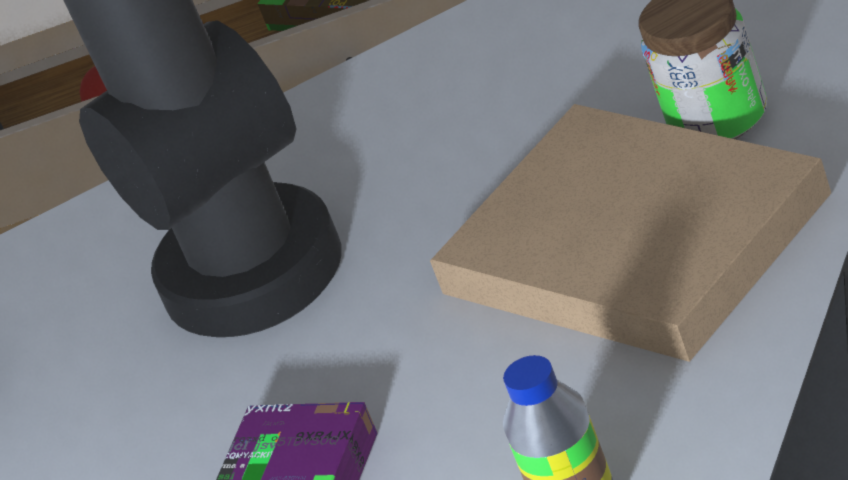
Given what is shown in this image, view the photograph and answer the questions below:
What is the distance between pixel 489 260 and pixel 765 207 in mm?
187

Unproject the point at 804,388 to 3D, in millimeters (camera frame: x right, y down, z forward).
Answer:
(218, 85, 1937)

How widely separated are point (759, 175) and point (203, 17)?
1283mm

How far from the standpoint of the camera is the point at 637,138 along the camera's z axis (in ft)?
7.525

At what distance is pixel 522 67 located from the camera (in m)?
2.455

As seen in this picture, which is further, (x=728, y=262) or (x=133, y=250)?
(x=133, y=250)

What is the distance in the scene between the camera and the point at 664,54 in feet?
7.450

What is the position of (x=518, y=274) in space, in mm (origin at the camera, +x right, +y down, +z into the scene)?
(62, 23, 2220)

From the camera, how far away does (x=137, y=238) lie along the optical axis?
2.437 meters

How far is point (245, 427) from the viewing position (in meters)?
2.187

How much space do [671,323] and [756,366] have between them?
0.060m

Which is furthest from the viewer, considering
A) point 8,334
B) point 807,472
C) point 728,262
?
point 8,334

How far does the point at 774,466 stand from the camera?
1.990 meters

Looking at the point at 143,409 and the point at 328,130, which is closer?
the point at 143,409

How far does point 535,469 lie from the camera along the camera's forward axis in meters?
2.029

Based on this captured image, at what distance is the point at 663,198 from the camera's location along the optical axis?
2235 mm

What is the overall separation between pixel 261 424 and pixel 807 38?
495 millimetres

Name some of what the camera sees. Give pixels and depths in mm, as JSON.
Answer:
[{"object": "box", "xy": [632, 230], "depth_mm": 2219}]
